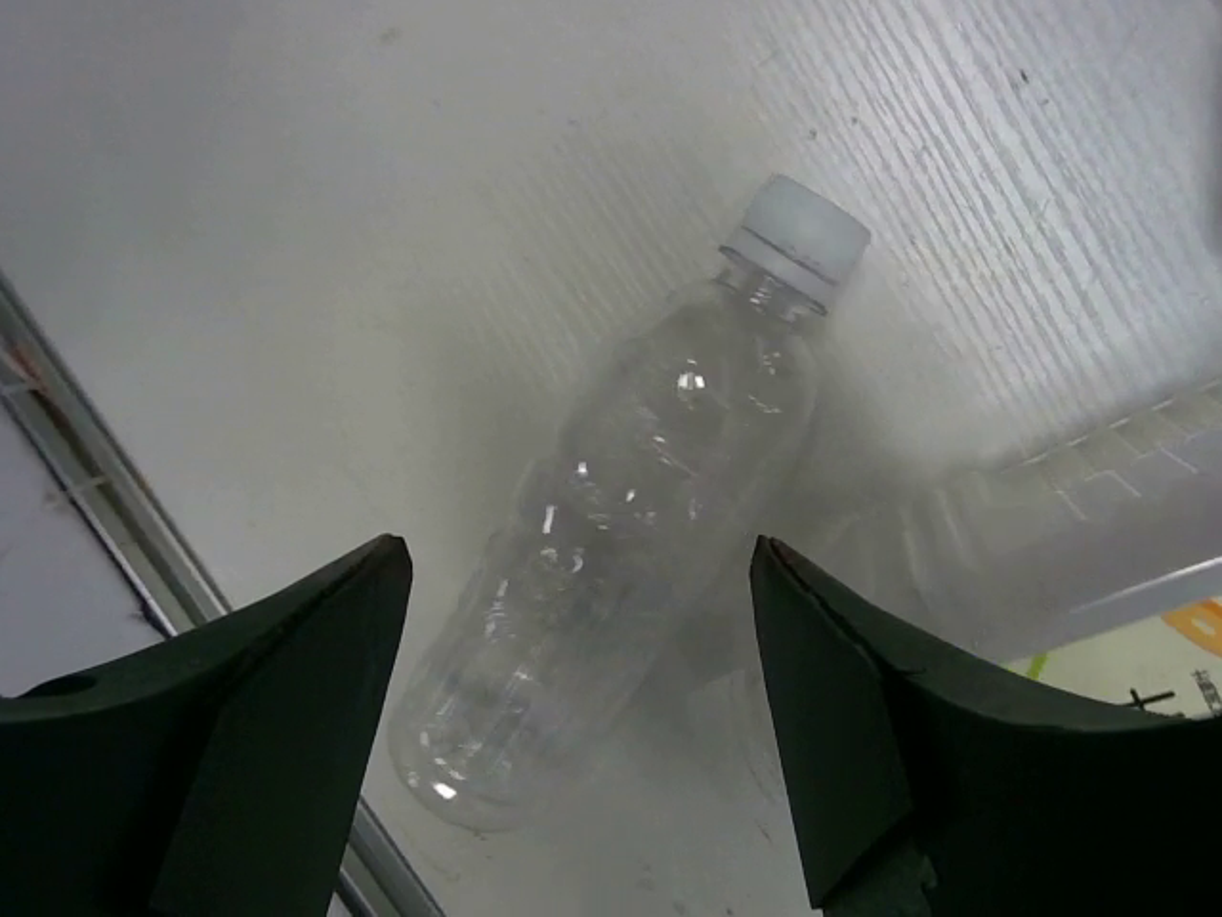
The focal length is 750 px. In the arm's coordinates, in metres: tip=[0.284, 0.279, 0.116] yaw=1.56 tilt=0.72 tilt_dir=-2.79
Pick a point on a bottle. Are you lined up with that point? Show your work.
Bottle: at (680, 440)
Going straight down, the gripper lands at: (684, 456)
Error right in the picture ≈ -0.002 m
Error up in the picture ≈ 0.005 m
Picture right, in the arm's axes = (cos(yaw), sin(yaw)) = (cos(1.56), sin(1.56)) = (0.011, 1.000)
Picture up, in the arm's axes = (-sin(yaw), cos(yaw)) = (-1.000, 0.011)
Move = error right × picture right + error up × picture up = -0.002 × (0.011, 1.000) + 0.005 × (-1.000, 0.011) = (-0.005, -0.002) m
Goal = tip + move = (0.284, 0.279) + (-0.005, -0.002) = (0.279, 0.277) m
Length of the move = √((-0.005)² + (-0.002)²) = 0.005 m
Lined up (within 0.02 m)? 0.005 < 0.02, so yes
